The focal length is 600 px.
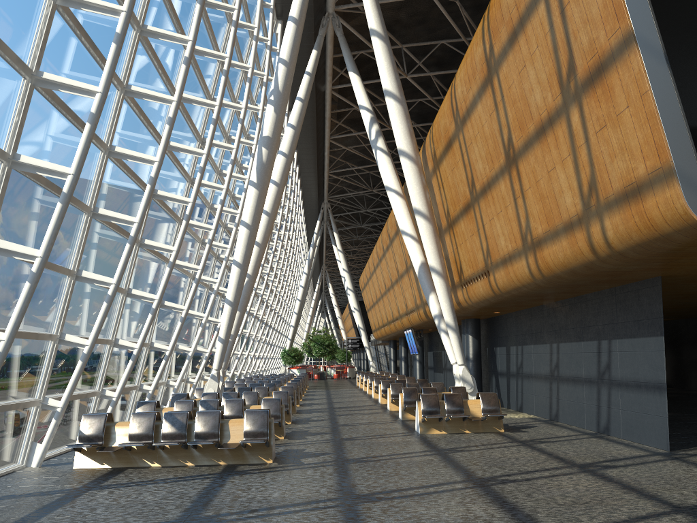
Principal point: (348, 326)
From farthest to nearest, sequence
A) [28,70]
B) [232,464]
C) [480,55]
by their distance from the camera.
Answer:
[480,55] > [232,464] > [28,70]

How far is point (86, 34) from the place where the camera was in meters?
8.73

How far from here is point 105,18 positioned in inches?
368

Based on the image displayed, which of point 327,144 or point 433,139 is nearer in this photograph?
point 433,139

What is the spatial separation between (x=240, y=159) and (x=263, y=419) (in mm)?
13772

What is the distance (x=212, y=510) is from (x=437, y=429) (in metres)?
7.40

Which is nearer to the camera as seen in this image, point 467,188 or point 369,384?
point 467,188

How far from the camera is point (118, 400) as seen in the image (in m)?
12.8

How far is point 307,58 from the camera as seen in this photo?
24.7 metres

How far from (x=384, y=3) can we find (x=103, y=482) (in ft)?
80.2

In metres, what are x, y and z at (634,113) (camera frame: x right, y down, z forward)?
(3.42, -2.55, 7.18)

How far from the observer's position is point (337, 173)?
49.1m

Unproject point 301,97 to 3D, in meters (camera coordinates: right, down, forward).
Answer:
(-1.67, -8.08, 21.18)

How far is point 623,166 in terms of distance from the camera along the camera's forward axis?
7.69m

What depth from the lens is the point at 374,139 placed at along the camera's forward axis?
20.9 m

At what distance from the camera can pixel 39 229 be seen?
8866 mm

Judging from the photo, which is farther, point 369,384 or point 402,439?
point 369,384

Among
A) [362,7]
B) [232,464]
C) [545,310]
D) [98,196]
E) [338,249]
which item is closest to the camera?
[232,464]

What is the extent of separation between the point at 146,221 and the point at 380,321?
1070 inches

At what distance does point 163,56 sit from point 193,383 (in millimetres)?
11621

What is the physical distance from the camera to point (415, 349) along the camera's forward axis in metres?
29.1

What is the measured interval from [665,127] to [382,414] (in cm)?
1267

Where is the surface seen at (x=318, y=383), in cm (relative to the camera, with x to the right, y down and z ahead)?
(-211, 397, 4182)
